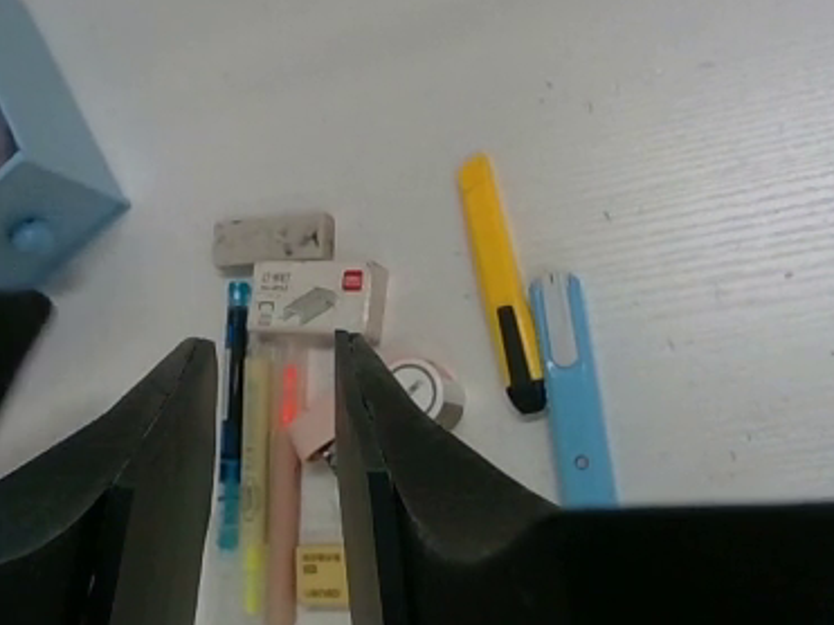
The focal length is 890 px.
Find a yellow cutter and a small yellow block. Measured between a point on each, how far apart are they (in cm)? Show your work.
Yellow cutter: at (497, 279), depth ≈ 33.3 cm
Small yellow block: at (322, 578), depth ≈ 33.2 cm
Difference in the image plane ≈ 13.0 cm
Depth difference = 33.3 - 33.2 = 0.1 cm
Distance = sqrt(difference in the image plane^2 + depth difference^2) = sqrt(13.0^2 + 0.1^2) = 13.0 cm
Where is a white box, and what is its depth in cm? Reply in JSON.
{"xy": [324, 293], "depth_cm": 35.6}
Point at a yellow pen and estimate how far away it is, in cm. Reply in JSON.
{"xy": [252, 482], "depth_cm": 36.0}
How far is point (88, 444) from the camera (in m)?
0.10
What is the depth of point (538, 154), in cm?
34.7
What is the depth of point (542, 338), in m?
0.32
